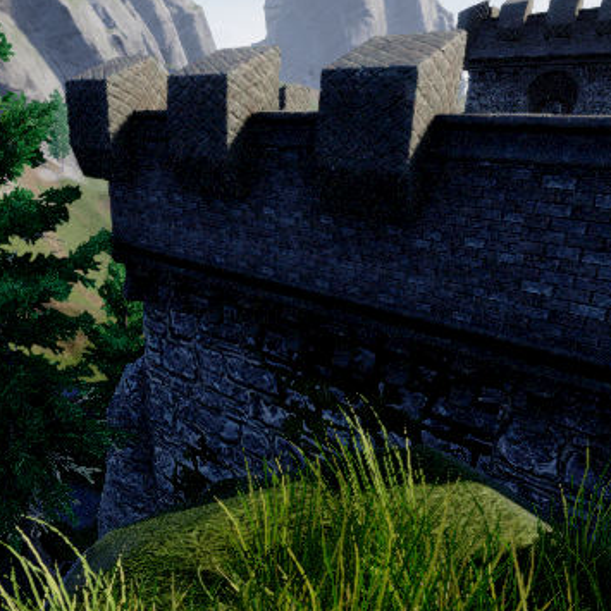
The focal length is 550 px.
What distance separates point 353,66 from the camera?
276 inches

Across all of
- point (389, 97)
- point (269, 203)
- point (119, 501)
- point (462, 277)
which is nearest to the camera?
point (389, 97)

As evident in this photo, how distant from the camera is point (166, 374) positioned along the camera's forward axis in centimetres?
1232

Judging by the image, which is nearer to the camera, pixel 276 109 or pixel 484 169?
pixel 484 169

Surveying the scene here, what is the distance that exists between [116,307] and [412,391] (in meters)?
19.4

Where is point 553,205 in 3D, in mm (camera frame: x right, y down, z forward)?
(2734, -1089, 6450)

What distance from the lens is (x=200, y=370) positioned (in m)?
11.6

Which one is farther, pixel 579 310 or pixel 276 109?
pixel 276 109

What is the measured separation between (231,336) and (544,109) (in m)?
37.8

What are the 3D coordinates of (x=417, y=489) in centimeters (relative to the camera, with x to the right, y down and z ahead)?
(84, 141, 417)

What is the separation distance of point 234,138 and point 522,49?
99.2 feet

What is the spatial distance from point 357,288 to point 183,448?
6704 mm

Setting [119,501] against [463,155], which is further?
[119,501]

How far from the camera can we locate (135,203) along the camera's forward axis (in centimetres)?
1087

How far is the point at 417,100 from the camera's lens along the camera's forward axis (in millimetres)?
6632

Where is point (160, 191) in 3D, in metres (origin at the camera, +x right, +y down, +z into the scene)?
(-2.75, -2.11, 10.33)

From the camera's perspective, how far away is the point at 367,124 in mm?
6995

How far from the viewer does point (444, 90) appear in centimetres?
714

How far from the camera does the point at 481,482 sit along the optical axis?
4499 millimetres

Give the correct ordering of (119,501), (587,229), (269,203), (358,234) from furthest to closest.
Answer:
(119,501) → (269,203) → (358,234) → (587,229)

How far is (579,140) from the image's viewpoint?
20.4 ft

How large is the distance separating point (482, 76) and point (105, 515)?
32352mm

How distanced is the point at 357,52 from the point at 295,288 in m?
3.42
